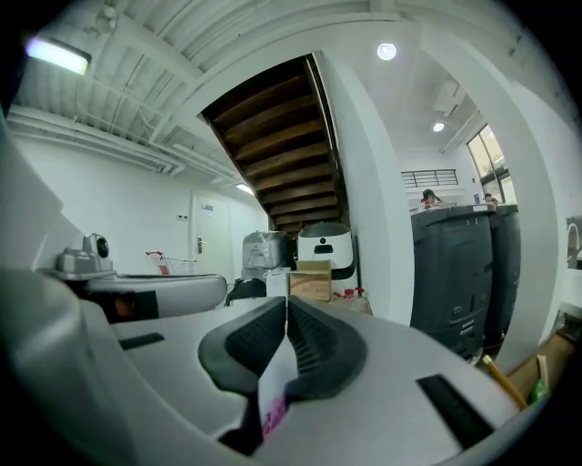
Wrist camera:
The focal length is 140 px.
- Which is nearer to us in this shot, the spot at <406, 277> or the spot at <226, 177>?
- the spot at <406, 277>
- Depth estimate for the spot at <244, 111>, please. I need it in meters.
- 1.21 meters
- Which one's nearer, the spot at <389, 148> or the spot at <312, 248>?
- the spot at <389, 148>
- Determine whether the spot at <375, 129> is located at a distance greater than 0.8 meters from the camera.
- nope
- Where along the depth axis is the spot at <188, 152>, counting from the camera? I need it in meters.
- 1.56 meters
